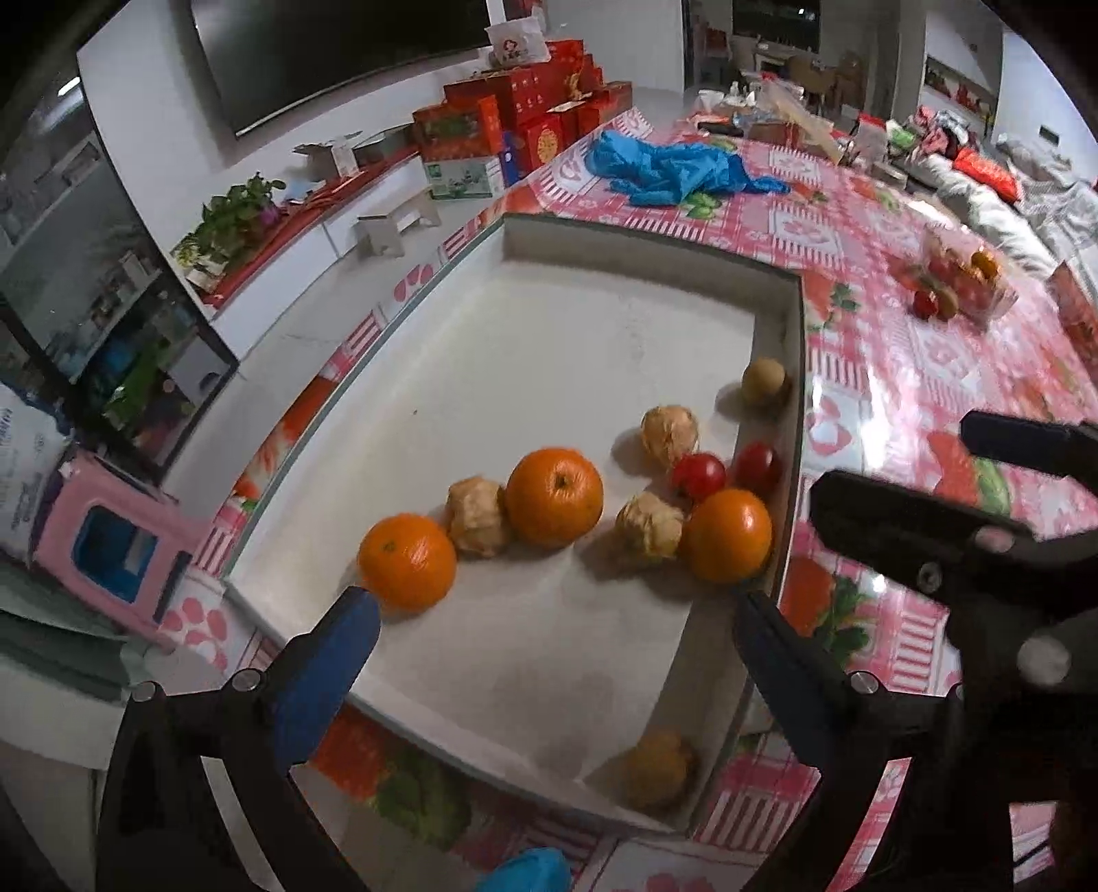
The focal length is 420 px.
**Question:** width of the pale walnut-like fruit @ (478, 527) in metres? Just the number.
**Answer:** 0.024

**Question:** Which of the red fruit @ (699, 475) and the white tray is the camera farther from?
**Answer:** white tray

**Question:** distance from camera to the pale walnut-like fruit @ (478, 527) in metres? Just the number.
**Answer:** 0.158

**Question:** Could you estimate how far the orange @ (405, 556) is from the camera in metres? Just the number.
**Answer:** 0.144

